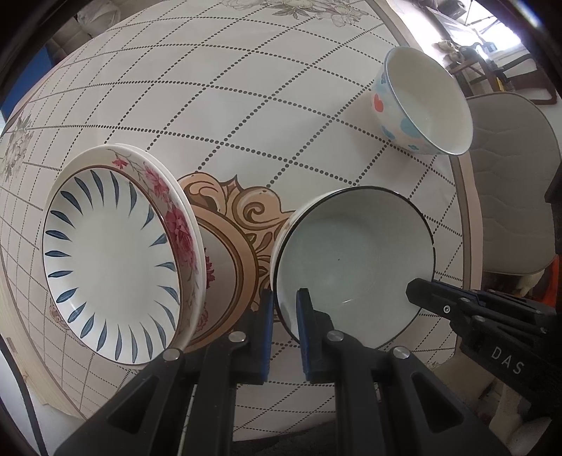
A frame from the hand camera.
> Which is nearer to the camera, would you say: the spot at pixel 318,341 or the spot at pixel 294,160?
the spot at pixel 318,341
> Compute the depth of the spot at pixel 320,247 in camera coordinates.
roughly 15.0 cm
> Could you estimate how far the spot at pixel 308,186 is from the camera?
roughly 18.6 cm
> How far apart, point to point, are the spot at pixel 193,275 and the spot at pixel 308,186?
roughly 12.1 cm
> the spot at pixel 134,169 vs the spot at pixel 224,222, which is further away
the spot at pixel 224,222
